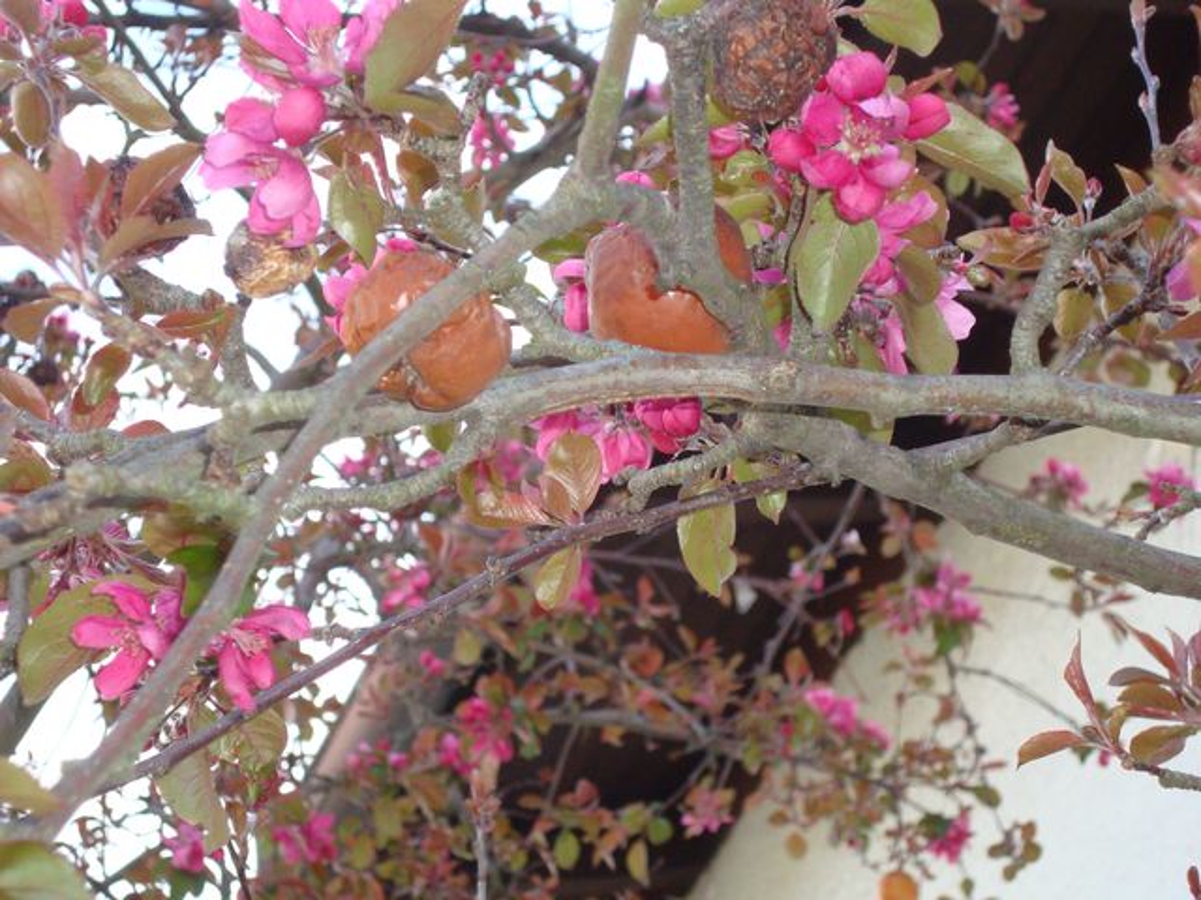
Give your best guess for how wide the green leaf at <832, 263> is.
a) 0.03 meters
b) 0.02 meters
b

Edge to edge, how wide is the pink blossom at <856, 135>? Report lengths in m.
0.03 meters

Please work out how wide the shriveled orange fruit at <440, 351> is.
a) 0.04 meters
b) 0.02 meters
a

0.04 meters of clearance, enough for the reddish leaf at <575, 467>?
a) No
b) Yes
b

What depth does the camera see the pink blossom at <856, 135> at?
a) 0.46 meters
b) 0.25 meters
a

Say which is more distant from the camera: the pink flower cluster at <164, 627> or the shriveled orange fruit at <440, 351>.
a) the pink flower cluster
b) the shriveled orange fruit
a

